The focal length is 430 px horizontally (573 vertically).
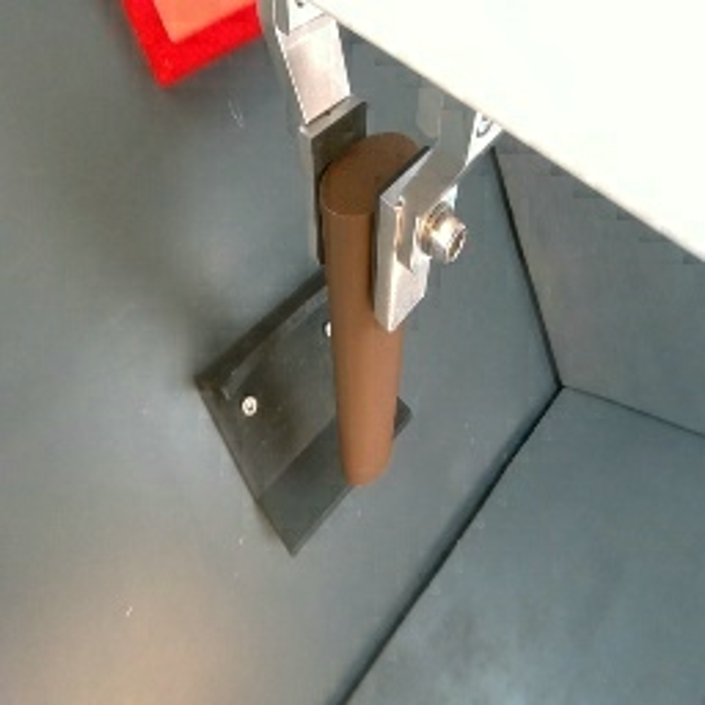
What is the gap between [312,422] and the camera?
32.2cm

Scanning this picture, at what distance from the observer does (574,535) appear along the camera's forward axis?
401 millimetres

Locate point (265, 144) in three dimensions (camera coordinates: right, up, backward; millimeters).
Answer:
(-57, 113, -310)

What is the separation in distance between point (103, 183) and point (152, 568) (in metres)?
0.183

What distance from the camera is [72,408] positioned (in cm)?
25.0

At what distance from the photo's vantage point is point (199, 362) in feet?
0.942

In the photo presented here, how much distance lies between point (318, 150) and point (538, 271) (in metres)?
0.381

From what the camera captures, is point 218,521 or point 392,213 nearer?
point 392,213

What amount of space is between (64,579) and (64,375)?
8.9 cm

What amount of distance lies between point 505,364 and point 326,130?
361 mm

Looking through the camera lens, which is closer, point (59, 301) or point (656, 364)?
point (59, 301)

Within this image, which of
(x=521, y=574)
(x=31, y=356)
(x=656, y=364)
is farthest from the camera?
(x=656, y=364)

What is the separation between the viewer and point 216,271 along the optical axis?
292 millimetres

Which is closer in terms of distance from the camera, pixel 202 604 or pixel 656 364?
pixel 202 604

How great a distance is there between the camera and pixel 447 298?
1.311ft

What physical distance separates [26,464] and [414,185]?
9.71 inches

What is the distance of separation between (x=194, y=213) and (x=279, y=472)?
0.479 ft

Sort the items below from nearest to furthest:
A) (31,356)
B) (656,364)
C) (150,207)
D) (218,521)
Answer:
(31,356) < (150,207) < (218,521) < (656,364)

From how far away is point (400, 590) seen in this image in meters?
0.374

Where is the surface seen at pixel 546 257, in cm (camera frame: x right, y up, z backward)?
(20.9, 7.3, -44.1)

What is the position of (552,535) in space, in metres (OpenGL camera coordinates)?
(0.195, -0.129, -0.401)

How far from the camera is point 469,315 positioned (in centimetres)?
41.4

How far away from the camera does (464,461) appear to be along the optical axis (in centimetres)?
41.2
